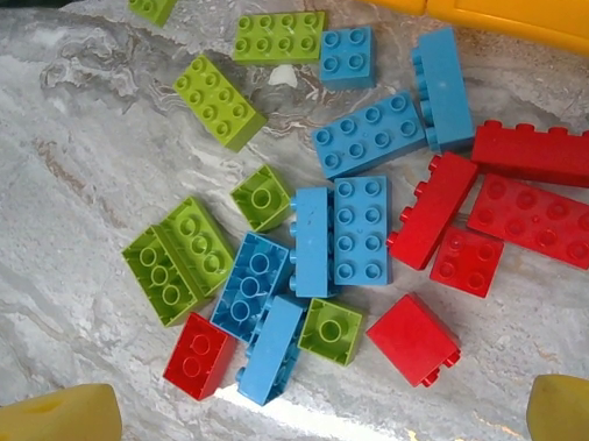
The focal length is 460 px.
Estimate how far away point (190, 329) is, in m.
0.294
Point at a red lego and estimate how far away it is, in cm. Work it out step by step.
Position in the image: (545, 222)
Edge pixels: (528, 248), (548, 192)
Size in the image = sqrt((548 - 528)^2 + (248 - 192)^2) = 59 px
True size: about 3.1 cm
Distance from the camera = focal length * true size / size in the image = 460 * 3.1 / 59 = 24.2 cm
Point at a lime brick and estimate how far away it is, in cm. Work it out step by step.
Position in the image: (214, 100)
Edge pixels: (200, 120), (234, 88)
Size in the image = sqrt((234 - 200)^2 + (120 - 88)^2) = 47 px
True size: about 3.1 cm
Distance from the camera = focal length * true size / size in the image = 460 * 3.1 / 47 = 30.3 cm
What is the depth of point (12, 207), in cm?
38.2
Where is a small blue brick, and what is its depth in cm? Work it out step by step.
Position in the image: (384, 130)
Edge pixels: (320, 156), (418, 117)
Size in the image = sqrt((418 - 320)^2 + (156 - 117)^2) = 105 px
True size: about 6.2 cm
Distance from the camera = focal length * true size / size in the image = 460 * 6.2 / 105 = 27.2 cm
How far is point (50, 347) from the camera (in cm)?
35.7
